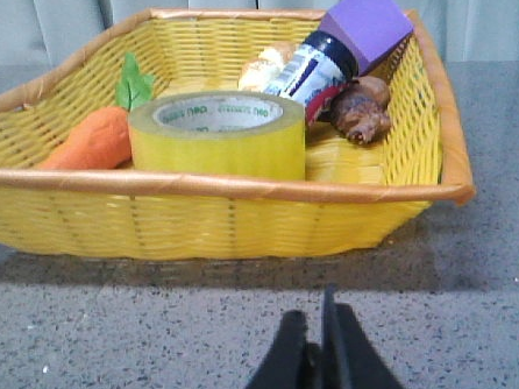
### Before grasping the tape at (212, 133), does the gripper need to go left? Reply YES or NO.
YES.

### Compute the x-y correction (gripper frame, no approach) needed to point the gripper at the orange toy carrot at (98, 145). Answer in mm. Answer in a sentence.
In gripper coordinates, pointing the fingers straight at the orange toy carrot at (98, 145) calls for a shift of 142mm left and 29mm down.

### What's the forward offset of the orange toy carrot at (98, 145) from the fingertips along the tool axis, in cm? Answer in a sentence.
The along-axis distance from the fingertips to the orange toy carrot at (98, 145) works out to 26.3cm.

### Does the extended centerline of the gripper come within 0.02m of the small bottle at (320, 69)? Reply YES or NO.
YES.

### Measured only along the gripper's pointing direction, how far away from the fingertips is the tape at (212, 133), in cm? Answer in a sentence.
In the pointing direction, the distance still to close between the jaws and the tape at (212, 133) is 21.8cm.

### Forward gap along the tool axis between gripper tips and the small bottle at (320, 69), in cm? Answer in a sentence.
The remaining forward travel before the fingers are even with the small bottle at (320, 69) is 33.9cm.

